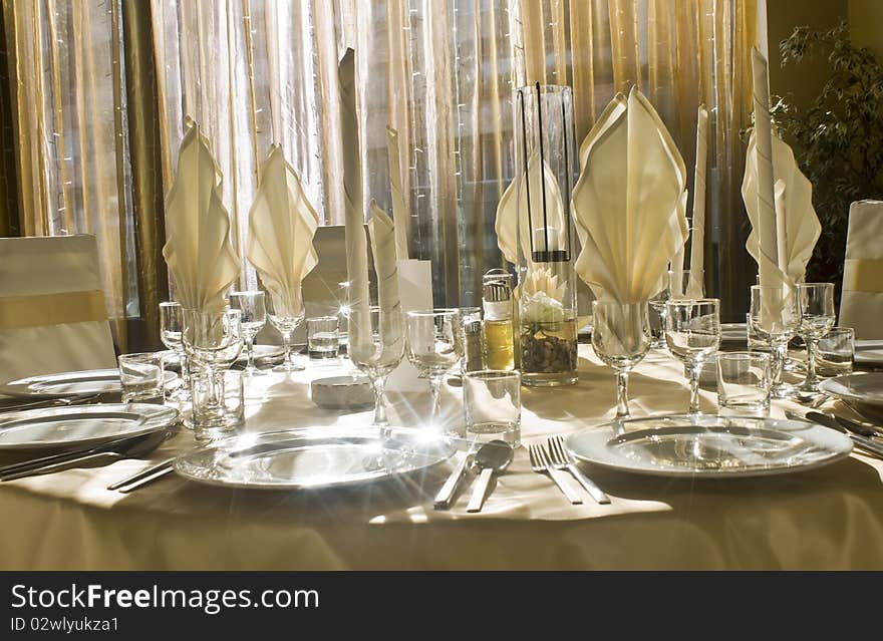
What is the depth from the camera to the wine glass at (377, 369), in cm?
107.7
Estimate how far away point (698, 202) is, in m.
1.661
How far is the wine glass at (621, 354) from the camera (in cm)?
110.5
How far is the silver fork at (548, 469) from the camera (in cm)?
90.6
